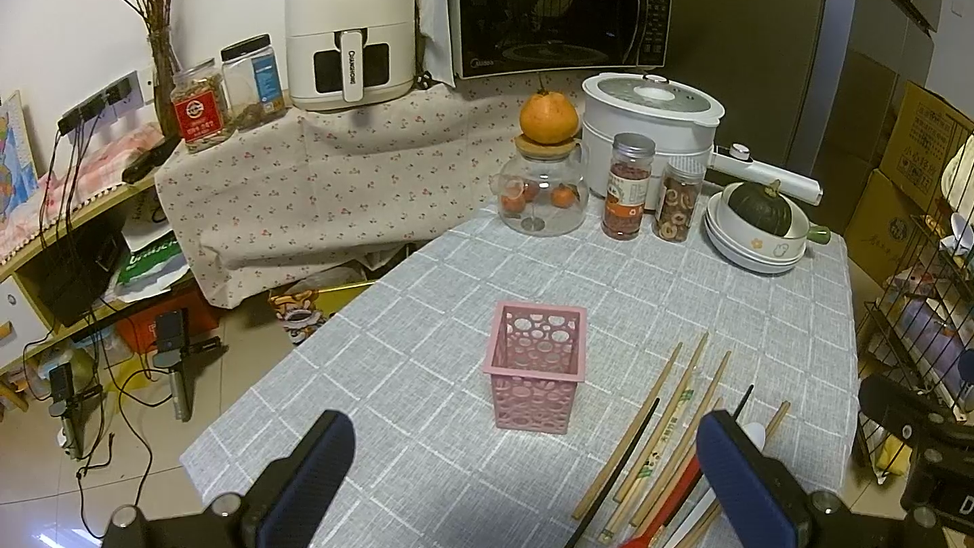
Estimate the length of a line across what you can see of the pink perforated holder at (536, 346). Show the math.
Real size ≈ 11.6 cm
Edges: (529, 430), (539, 305)
Size in the image = sqrt((539 - 529)^2 + (430 - 305)^2) = 125 px
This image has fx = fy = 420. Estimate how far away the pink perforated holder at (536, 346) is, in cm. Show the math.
Depth = focal length * real size / size in the image = 420 * 11.6 / 125 = 39.0 cm
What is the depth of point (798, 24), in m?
0.56
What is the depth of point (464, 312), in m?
0.49
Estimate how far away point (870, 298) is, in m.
0.89
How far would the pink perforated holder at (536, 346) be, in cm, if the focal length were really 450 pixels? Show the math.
Depth = focal length * real size / size in the image = 450 * 11.6 / 125 = 41.8 cm
